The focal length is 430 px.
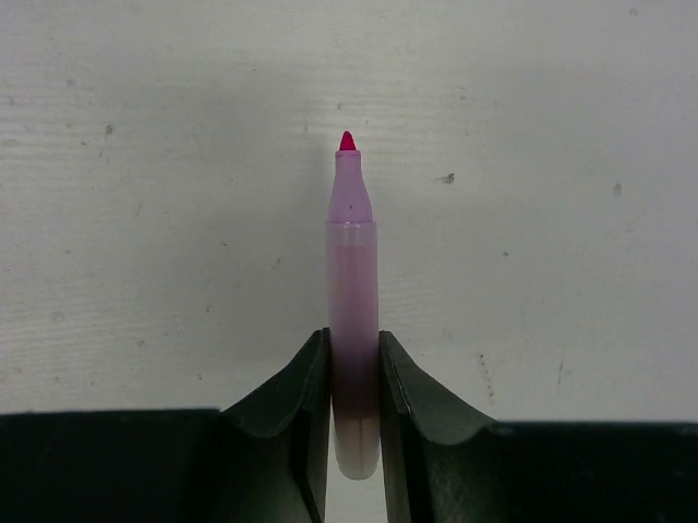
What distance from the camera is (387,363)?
0.358 feet

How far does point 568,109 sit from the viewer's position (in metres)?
0.162

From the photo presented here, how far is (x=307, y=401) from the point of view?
0.278ft

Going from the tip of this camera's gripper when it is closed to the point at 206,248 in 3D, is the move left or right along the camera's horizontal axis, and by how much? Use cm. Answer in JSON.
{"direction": "left", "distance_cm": 5.1}

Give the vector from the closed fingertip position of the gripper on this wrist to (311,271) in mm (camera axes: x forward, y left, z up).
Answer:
(9, 16, 17)

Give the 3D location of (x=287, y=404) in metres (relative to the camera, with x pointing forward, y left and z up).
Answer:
(0.083, 0.014, -0.026)

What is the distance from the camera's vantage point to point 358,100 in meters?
0.145

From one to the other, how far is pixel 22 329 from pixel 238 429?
0.483ft

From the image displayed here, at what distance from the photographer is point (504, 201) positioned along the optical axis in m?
0.167

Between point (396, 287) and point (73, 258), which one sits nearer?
point (73, 258)

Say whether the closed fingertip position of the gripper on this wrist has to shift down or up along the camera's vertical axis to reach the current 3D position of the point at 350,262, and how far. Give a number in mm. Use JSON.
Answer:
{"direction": "up", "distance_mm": 20}

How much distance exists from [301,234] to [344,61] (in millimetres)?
60

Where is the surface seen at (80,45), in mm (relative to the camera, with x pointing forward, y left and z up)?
(124, 81, 65)

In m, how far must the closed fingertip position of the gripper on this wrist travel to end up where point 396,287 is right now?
0.027

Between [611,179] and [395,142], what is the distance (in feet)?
0.310

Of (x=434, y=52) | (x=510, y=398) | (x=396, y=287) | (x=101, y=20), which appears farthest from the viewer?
(x=510, y=398)

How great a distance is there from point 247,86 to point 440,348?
123 mm

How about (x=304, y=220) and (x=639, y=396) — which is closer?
(x=304, y=220)

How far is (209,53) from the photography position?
132mm

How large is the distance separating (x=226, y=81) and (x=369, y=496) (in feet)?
0.591

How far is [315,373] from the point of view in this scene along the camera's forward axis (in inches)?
3.98

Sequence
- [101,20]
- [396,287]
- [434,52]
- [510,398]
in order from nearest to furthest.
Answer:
[101,20], [434,52], [396,287], [510,398]

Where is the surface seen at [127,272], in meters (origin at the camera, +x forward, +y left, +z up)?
(0.145, 0.078, -0.002)

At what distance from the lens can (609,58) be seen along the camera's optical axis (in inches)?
6.30

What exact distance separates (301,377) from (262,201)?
7.2 cm

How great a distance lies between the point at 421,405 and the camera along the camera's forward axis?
0.082 m
